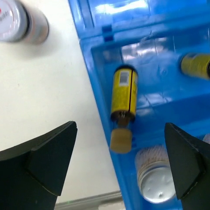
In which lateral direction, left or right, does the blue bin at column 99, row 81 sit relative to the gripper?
Left, no doubt.
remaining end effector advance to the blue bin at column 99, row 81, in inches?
3.6 in in the pointing direction.
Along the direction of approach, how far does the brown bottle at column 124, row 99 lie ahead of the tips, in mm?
I'd say 87 mm.
